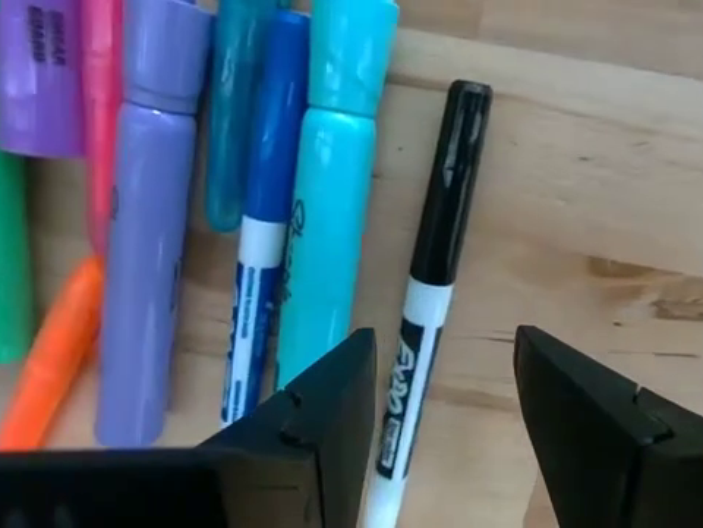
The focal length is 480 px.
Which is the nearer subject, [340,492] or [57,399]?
[340,492]

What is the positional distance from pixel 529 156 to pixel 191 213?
3.53 inches

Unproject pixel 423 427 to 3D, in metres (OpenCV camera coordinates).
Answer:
(0.021, 0.048, 0.138)

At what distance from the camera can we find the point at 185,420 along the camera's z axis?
157mm

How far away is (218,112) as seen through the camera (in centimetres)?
11.4

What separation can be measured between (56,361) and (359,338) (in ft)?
0.327

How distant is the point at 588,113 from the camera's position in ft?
0.341

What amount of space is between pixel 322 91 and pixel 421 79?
25mm

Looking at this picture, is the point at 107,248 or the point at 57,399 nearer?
the point at 107,248

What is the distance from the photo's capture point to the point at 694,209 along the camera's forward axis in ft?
0.341

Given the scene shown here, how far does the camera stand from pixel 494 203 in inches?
4.53

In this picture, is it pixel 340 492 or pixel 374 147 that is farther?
pixel 374 147

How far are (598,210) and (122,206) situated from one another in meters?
0.115

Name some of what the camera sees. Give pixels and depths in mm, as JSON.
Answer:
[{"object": "black-capped white marker", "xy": [426, 279], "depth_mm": 116}, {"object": "light blue marker", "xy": [331, 191], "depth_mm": 107}]

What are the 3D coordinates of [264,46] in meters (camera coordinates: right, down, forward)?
(-0.019, -0.049, 0.109)

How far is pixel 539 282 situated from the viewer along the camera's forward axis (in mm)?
118

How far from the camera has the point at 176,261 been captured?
0.128m

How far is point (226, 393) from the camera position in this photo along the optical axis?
5.43 inches
